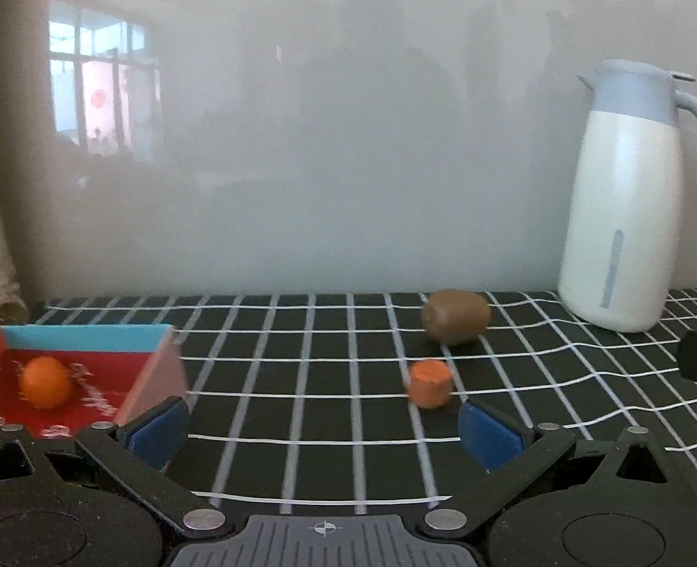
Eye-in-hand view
How far is the orange near 47,382 from the tabletop near 304,362? Give it in centimetres.
Answer:
19.9
If I'm looking through this camera, how far away is the orange near 47,382? Give it in centimetres.
Answer:
22.6
Which is closer to the camera if you compare the tabletop near 304,362 and the spot at pixel 79,445?
Answer:
spot at pixel 79,445
Determine whether the spot at pixel 526,41 is located at a distance greater than 16 cm from the camera.
Answer:
Yes.
What is the depth value of the spot at pixel 142,463? Give it in centimetres.
Answer:
7.2
